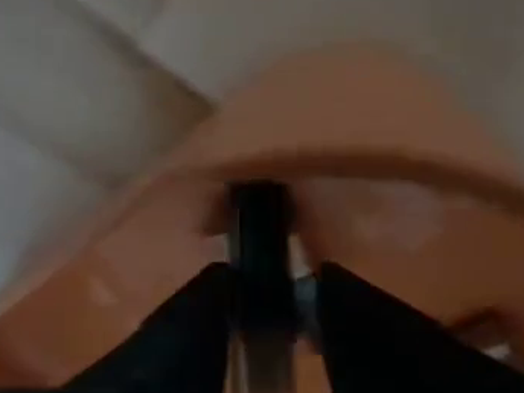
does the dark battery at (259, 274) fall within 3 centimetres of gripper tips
Yes
